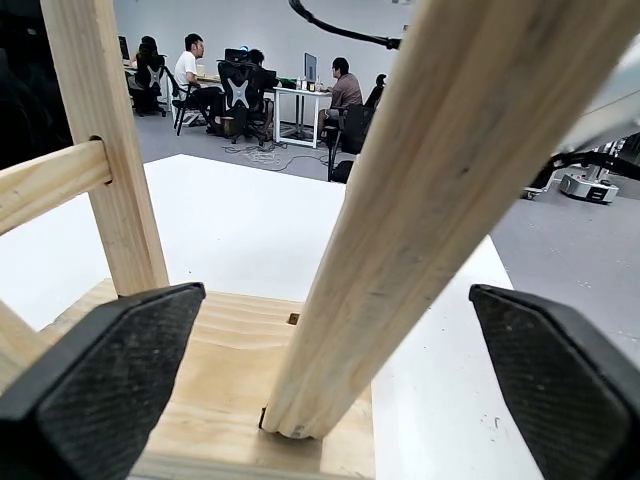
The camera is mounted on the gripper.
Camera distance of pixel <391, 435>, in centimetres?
Depth: 20.6cm.
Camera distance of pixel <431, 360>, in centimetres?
Depth: 26.7cm.
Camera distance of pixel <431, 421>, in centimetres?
Depth: 21.9cm.
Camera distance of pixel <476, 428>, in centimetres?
Depth: 21.8cm.
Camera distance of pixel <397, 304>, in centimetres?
Depth: 9.2cm.
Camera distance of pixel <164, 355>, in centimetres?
Depth: 7.7cm.
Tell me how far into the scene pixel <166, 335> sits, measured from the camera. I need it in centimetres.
It's roughly 7.7cm from the lens.
